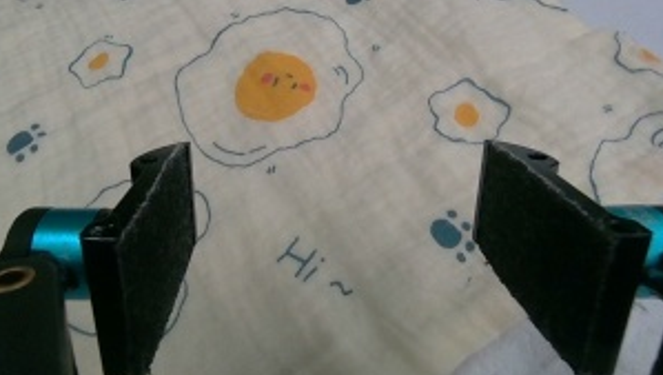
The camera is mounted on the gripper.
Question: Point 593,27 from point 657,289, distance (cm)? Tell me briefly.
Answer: The distance from point 593,27 to point 657,289 is 17.4 cm.

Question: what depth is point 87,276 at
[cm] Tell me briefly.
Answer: The distance between the lens and point 87,276 is 6.7 cm.

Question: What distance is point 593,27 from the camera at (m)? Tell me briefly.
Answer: Point 593,27 is at a depth of 0.214 m.

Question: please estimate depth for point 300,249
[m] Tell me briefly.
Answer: From the lens, point 300,249 is about 0.155 m away.

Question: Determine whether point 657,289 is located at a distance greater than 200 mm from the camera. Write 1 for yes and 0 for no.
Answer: 0

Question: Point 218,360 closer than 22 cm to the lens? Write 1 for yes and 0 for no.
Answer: 1

